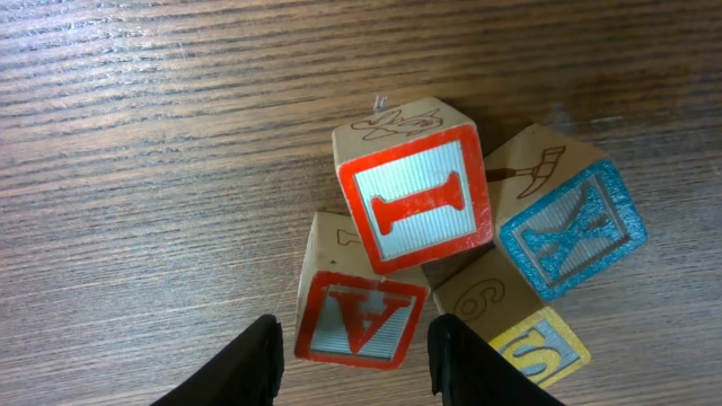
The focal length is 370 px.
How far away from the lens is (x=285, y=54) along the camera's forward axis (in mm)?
93

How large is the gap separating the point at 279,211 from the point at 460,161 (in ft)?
0.191

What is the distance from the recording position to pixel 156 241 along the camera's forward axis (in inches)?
4.38

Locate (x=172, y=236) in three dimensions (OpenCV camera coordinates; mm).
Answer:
(-58, 10, 111)

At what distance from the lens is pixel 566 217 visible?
8.5cm

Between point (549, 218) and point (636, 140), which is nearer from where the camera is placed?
point (549, 218)

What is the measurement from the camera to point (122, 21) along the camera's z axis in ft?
0.284

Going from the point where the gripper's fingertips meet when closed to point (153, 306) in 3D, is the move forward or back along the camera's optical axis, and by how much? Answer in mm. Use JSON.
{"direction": "forward", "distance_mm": 26}

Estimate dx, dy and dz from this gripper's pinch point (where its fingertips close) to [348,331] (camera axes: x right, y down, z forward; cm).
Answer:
(-0.3, -0.1, -0.2)

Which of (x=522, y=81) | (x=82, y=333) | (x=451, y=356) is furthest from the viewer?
(x=82, y=333)

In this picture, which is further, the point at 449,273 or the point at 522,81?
the point at 449,273

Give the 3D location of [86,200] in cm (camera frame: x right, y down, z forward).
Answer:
(-7.9, -0.1, 10.4)

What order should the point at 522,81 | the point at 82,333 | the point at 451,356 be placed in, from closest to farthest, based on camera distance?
the point at 451,356, the point at 522,81, the point at 82,333

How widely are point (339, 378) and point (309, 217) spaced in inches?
2.85

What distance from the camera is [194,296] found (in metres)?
0.121

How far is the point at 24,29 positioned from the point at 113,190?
4.2cm

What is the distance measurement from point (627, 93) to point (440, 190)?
7.2cm

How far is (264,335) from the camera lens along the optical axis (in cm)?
8.0

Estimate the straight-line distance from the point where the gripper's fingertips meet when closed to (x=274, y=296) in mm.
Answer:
40

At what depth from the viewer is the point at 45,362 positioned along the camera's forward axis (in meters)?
0.127

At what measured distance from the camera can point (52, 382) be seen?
0.431 feet

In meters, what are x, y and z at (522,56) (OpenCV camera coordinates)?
(0.043, -0.040, 0.098)

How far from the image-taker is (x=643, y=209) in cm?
12.3

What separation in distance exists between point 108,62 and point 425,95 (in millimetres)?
81

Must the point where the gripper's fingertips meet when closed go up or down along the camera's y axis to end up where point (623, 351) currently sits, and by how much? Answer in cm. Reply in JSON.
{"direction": "down", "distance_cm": 2.8}

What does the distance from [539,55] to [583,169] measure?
0.123ft
